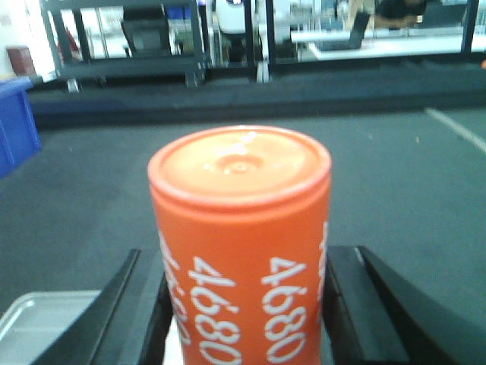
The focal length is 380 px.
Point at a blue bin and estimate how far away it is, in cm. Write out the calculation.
Position in the image: (19, 137)
Endpoints: (20, 77), (20, 163)
Size in pixels = 163 − 77 = 86 px
True size ≈ 19.1 cm
Depth = focal length × true size ÷ size in pixels = 380 × 19.1 ÷ 86 = 84.4 cm
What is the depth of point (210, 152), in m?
0.09
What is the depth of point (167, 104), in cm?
101.1
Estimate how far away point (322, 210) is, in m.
0.08
